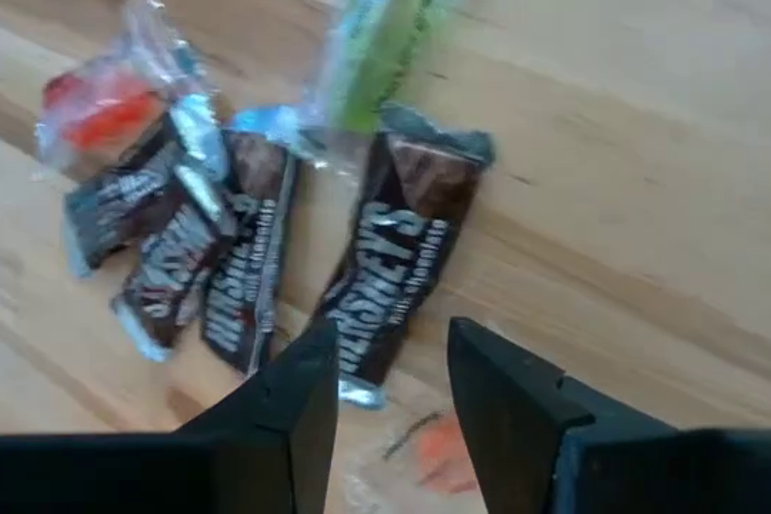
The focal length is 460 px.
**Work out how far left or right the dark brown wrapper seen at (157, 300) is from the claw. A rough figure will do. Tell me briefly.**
3 in left, roughly.

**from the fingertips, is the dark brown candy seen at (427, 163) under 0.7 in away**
No.

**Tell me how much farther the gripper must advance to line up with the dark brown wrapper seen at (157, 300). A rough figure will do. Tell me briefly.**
Still 2 in.

